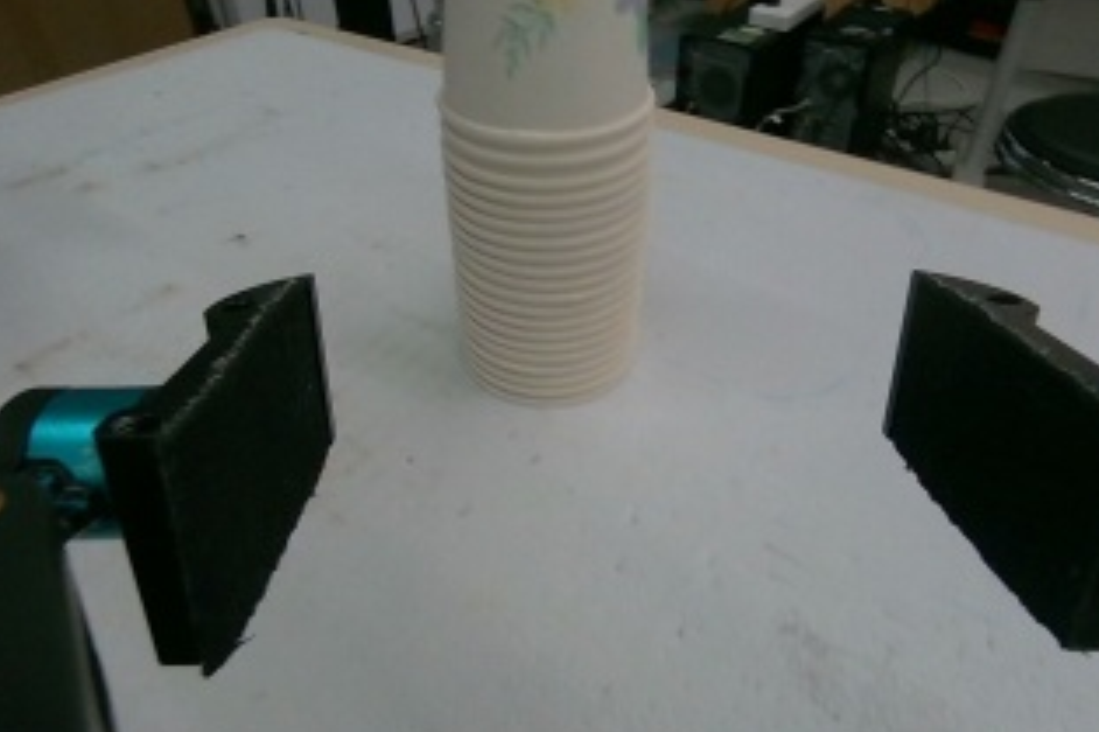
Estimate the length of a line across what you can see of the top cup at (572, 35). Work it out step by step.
True size ≈ 5.9 cm
Edge pixels: (446, 35), (645, 35)
Size in pixels = 645 - 446 = 199 px
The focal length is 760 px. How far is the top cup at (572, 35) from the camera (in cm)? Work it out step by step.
Distance = focal length · true size / size in pixels = 760 · 5.9 / 199 = 22.5 cm
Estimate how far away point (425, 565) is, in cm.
23.7
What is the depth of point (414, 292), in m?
0.354
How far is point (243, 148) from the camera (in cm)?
48.3
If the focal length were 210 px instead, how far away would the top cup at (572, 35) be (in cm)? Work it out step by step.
Distance = focal length · true size / size in pixels = 210 · 5.9 / 199 = 6.2 cm
